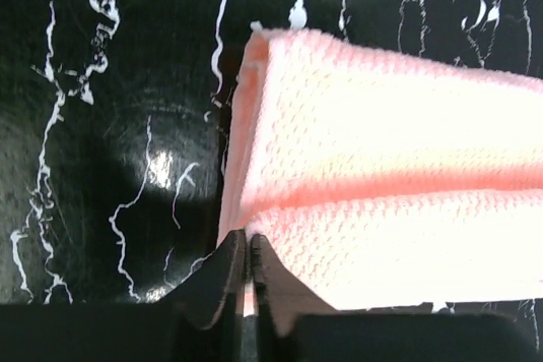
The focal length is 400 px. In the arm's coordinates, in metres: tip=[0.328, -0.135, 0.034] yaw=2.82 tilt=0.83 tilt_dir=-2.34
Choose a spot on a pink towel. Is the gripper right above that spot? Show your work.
Pink towel: pixel (402, 180)
Where the gripper would land: (249, 246)
Error right in the picture ≈ 0.082 m
Error up in the picture ≈ 0.022 m
Picture right, in the arm's axes = (cos(yaw), sin(yaw)) = (cos(2.82), sin(2.82)) = (-0.949, 0.316)
Picture up, in the arm's axes = (-sin(yaw), cos(yaw)) = (-0.316, -0.949)
Move = error right × picture right + error up × picture up = 0.082 × (-0.949, 0.316) + 0.022 × (-0.316, -0.949) = (-0.085, 0.005) m
Goal = tip + move = (0.328, -0.135) + (-0.085, 0.005) = (0.243, -0.130) m
Distance to move = √((-0.085)² + 0.005²) = 0.085 m
Lined up (within 0.02 m)? 0.085 ≥ 0.02, so no
